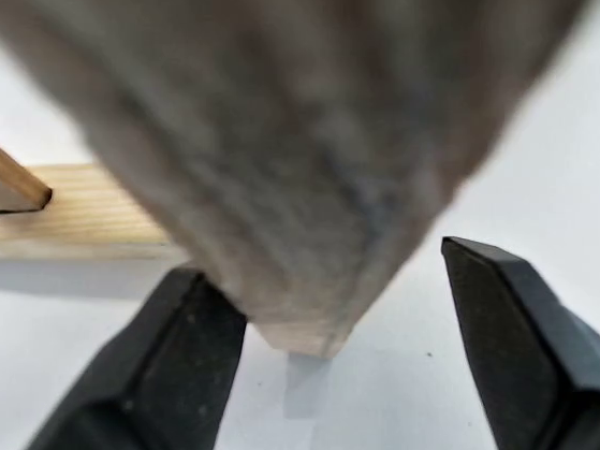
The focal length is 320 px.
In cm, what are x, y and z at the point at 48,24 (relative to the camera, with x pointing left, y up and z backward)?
(3.1, 2.4, -4.3)

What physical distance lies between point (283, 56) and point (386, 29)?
1.2cm

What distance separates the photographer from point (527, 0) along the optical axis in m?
0.04

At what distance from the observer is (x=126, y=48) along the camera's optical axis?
44 millimetres

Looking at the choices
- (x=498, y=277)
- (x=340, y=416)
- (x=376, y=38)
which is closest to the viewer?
(x=376, y=38)

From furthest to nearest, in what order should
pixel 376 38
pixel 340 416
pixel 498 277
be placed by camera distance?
pixel 340 416 > pixel 498 277 > pixel 376 38

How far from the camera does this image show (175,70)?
0.150 ft

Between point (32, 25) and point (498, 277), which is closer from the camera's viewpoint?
point (32, 25)

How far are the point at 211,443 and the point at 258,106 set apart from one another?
6.7cm

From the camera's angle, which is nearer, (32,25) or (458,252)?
(32,25)

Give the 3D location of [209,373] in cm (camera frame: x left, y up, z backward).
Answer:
(1.9, -3.1, -6.8)

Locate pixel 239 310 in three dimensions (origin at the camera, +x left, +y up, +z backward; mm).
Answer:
(14, -21, -80)

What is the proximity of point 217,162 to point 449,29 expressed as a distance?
36 mm

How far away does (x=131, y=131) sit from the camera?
52mm

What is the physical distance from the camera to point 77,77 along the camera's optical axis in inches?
1.86

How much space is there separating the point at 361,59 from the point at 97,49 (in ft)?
0.11

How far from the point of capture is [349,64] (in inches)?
1.63

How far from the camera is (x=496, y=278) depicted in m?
0.06

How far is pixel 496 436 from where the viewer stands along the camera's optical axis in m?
0.06

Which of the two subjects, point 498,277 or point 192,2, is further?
point 498,277

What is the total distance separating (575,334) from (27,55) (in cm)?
9.2

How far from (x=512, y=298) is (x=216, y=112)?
0.06 meters

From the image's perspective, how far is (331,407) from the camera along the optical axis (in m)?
0.12
